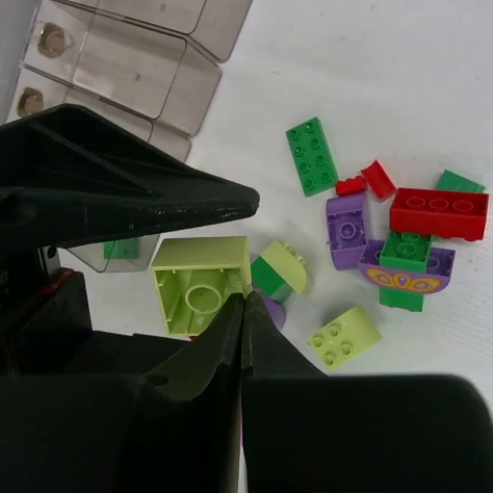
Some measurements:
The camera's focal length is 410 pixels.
**Would the purple brick at <346, 211> be in the half of this photo touching the neighbouring image if the neighbour went on the right?**
yes

**To slip past the purple brick at <346, 211> without contact, should the gripper travel along the left or right part of the frame?**
left

